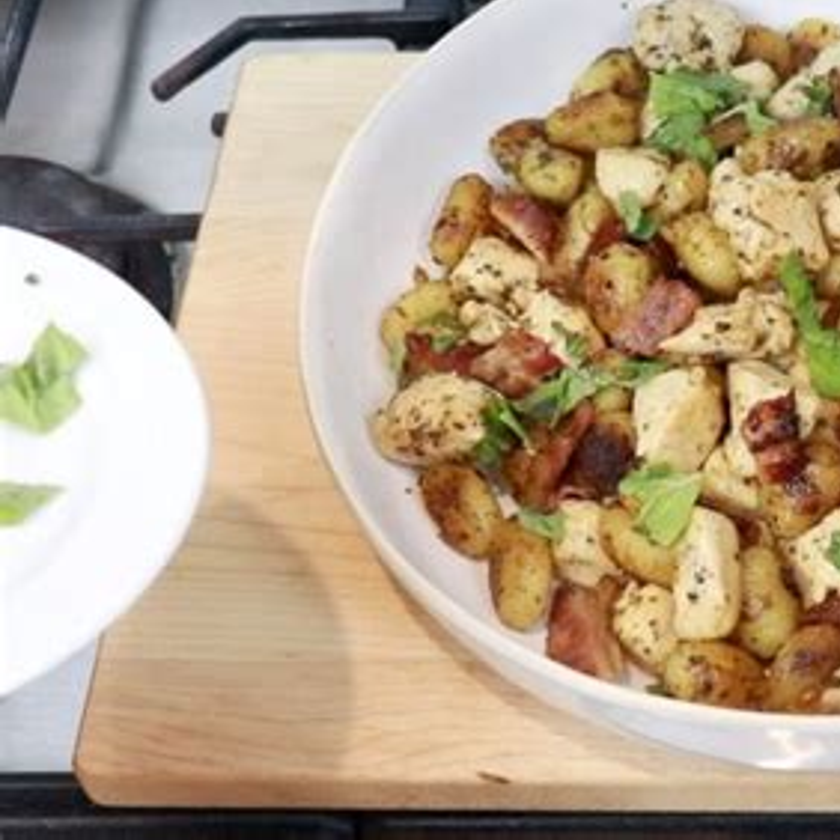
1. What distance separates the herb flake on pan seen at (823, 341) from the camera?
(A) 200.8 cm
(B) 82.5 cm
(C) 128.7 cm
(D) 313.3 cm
B
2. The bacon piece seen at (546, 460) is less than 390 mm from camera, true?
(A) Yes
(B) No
B
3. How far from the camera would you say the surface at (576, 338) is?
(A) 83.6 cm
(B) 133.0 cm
A
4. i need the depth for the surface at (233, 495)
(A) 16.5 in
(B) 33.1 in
B
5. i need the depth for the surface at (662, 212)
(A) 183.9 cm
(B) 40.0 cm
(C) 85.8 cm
C
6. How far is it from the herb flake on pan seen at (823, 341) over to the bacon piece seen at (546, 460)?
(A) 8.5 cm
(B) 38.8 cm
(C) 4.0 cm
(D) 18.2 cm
A
